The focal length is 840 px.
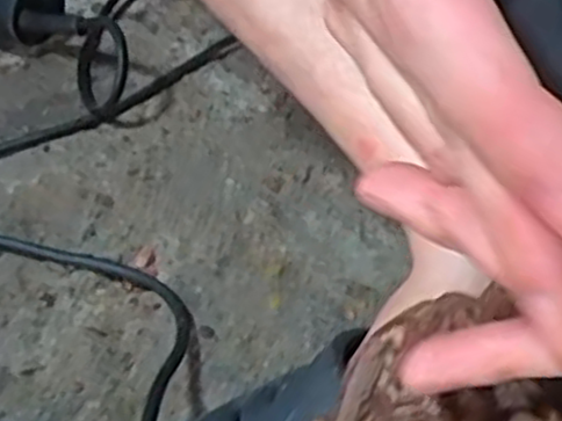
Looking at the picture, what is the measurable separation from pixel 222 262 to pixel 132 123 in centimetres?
14.3

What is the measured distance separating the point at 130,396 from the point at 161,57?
0.28m

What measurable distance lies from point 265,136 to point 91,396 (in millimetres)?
211

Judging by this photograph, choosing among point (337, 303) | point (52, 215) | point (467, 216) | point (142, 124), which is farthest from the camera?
point (142, 124)

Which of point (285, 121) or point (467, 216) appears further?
point (285, 121)

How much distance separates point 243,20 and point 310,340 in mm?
165

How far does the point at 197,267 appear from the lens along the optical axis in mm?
460

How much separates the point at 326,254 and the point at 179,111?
163 mm

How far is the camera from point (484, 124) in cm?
12.4

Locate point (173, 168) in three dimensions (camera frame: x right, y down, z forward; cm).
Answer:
(-6.6, -2.6, 52.3)

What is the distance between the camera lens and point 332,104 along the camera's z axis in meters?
0.34

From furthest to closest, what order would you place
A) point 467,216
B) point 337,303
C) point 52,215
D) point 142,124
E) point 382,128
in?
1. point 142,124
2. point 52,215
3. point 337,303
4. point 382,128
5. point 467,216

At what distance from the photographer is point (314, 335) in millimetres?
425

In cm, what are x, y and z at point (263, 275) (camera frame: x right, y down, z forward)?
(-0.9, 3.5, 45.5)

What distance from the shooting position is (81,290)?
0.46 m

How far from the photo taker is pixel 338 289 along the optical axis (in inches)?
17.72

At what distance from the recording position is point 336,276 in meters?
0.46

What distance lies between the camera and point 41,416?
1.312ft

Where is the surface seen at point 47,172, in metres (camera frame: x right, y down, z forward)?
(-0.142, -0.023, 0.519)

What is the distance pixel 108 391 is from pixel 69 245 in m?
0.10

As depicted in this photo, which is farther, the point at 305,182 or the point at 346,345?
the point at 305,182

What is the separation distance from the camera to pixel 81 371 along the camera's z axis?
0.42 meters

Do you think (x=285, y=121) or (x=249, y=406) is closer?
(x=249, y=406)
